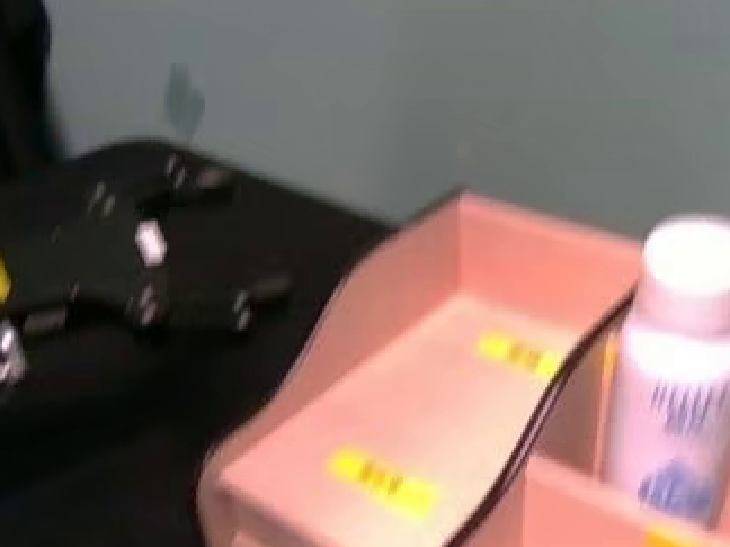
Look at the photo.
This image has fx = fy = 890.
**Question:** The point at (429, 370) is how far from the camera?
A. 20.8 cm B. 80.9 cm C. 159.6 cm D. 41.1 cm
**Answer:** D

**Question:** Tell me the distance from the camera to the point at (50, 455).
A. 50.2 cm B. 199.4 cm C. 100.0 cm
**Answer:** A

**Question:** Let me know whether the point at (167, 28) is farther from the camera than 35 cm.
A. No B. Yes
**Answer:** B

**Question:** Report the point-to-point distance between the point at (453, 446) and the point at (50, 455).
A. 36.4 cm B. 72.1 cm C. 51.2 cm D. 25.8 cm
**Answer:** D

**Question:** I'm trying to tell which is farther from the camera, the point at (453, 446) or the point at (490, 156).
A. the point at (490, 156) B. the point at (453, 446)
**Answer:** A

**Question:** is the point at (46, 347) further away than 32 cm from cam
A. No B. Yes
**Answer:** B

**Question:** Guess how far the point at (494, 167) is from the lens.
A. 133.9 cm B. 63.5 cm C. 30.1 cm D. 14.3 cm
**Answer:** B

